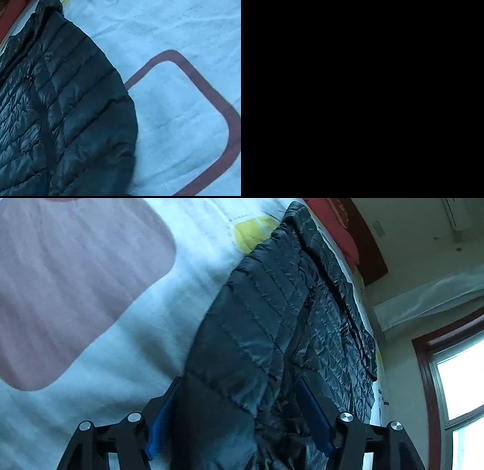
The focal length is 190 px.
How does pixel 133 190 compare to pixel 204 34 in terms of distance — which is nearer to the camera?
pixel 133 190

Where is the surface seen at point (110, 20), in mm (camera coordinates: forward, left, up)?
(205, 7, 90)

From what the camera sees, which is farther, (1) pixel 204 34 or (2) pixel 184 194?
(1) pixel 204 34

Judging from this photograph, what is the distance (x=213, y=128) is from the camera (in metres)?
0.09

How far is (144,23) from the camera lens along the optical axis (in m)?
0.17

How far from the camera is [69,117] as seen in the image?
0.14 meters

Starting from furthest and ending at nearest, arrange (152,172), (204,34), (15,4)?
1. (15,4)
2. (204,34)
3. (152,172)

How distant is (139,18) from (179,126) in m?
0.12

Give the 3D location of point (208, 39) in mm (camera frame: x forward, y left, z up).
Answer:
(115, -62, 42)

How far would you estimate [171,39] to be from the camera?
0.447 ft

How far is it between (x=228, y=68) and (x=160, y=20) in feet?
0.25

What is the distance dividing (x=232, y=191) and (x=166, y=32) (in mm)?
119

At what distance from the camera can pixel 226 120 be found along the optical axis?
0.09 metres

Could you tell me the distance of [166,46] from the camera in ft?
0.45

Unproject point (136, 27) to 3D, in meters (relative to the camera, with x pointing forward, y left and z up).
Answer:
(0.171, -0.017, 0.068)

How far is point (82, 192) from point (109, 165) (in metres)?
0.02

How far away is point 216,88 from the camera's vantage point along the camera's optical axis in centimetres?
10.0

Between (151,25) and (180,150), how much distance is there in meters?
0.11

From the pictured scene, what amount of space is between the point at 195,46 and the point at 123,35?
79mm

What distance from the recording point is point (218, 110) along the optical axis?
3.71 inches

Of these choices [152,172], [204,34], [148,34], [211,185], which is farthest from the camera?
[148,34]

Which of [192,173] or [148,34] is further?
[148,34]

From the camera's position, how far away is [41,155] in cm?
13.9
